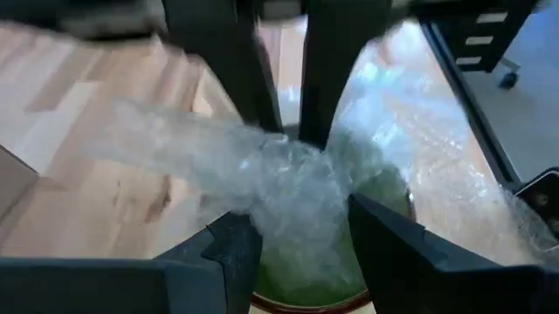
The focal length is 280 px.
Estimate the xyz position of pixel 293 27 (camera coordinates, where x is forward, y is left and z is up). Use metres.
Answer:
(0.394, -0.016, 0.185)

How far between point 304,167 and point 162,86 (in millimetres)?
288

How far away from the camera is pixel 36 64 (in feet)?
1.298

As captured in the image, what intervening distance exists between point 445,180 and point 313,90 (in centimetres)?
17.8

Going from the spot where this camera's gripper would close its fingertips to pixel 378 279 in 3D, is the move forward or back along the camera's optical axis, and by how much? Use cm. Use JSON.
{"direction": "back", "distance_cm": 2.9}

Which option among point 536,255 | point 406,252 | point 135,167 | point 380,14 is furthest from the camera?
point 135,167

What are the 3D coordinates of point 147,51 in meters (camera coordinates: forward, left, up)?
(0.393, 0.189, 0.152)

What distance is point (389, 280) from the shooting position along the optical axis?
0.074 metres

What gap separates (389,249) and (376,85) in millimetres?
263

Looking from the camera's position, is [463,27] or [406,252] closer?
[406,252]

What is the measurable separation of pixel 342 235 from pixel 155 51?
1.271 ft

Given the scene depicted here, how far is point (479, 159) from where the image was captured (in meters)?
0.239

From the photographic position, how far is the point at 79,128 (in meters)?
0.309

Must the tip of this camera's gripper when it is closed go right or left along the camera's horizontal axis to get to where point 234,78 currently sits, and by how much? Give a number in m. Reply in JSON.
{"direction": "left", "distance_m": 0.028}

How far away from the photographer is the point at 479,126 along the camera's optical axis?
257 millimetres

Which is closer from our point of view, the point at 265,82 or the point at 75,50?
the point at 265,82

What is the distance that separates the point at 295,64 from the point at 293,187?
26.7cm

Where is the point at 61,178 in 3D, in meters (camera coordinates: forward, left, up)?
(0.270, 0.213, -0.018)

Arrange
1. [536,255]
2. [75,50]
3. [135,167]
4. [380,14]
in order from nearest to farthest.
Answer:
[380,14] < [536,255] < [135,167] < [75,50]

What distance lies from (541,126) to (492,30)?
0.828 m

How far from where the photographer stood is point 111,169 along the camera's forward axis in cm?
27.2

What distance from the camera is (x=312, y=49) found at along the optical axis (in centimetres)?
10.2

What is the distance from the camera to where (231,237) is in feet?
0.223

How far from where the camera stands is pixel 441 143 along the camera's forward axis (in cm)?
25.3

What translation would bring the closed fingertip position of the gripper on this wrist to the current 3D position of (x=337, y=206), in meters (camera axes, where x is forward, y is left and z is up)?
(0.003, -0.012, 0.000)

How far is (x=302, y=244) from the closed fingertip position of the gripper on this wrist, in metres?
0.014
